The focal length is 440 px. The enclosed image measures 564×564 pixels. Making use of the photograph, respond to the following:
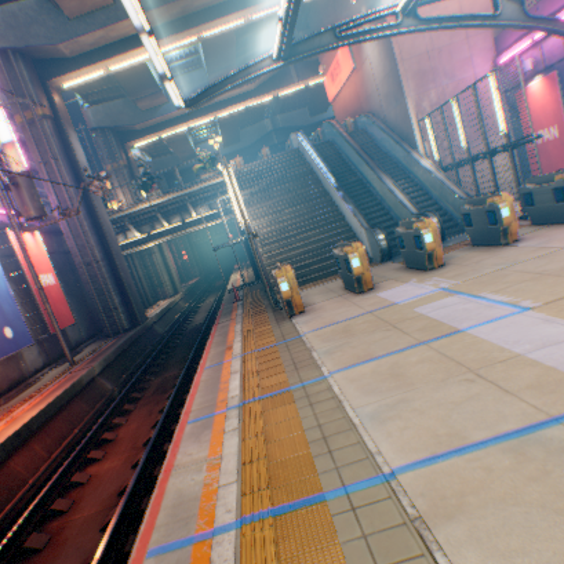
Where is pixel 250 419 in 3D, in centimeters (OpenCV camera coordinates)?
(-46, 197, 605)

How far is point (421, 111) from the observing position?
69.7 ft

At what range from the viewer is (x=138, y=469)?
7.59m

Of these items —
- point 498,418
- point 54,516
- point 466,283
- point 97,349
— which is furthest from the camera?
point 97,349

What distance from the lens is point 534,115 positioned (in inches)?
776

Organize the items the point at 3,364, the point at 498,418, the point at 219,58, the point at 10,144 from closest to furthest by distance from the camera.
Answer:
the point at 498,418 < the point at 3,364 < the point at 219,58 < the point at 10,144

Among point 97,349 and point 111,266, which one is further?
point 111,266

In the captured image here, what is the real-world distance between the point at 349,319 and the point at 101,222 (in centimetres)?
1665

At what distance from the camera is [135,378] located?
1494 cm

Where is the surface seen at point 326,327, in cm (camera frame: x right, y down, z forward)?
(95, 106, 982)

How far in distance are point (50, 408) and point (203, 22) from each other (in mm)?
18902

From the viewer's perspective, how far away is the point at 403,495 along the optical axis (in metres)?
3.60

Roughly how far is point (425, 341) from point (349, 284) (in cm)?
596

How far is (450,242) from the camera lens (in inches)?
641

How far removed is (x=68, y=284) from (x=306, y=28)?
2640 cm

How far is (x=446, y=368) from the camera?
5773mm

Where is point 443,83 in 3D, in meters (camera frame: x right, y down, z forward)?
(7.12, -8.73, 21.22)

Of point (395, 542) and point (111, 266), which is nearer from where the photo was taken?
point (395, 542)

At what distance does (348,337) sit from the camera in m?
8.56

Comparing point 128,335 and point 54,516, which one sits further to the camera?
point 128,335

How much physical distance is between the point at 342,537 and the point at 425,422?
1.72 meters

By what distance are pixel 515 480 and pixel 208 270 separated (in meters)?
63.6

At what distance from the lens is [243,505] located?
4060 mm
